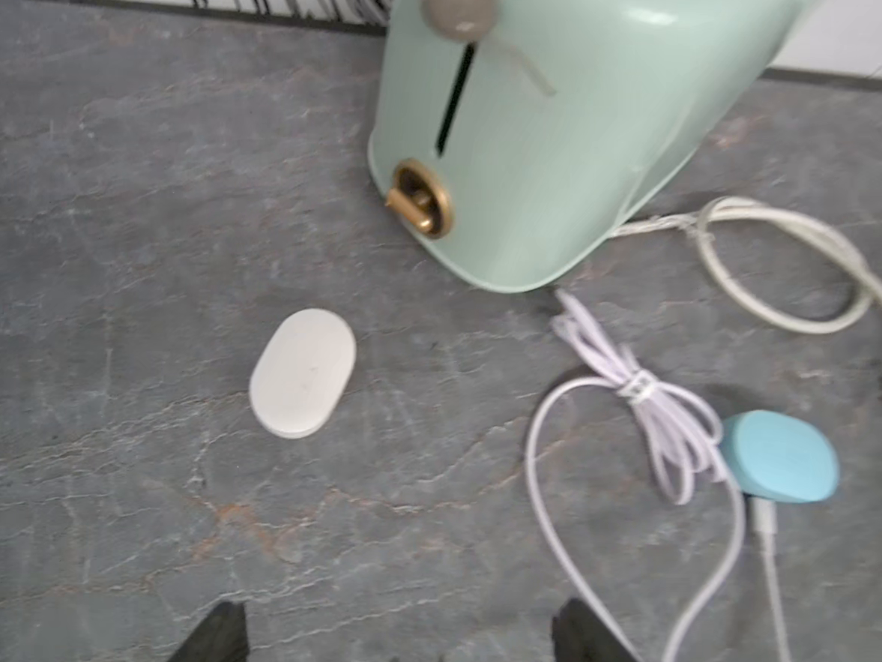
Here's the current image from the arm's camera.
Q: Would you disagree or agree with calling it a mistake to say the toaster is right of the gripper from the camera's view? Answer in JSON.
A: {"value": "disagree"}
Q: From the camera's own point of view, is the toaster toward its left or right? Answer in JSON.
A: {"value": "right"}
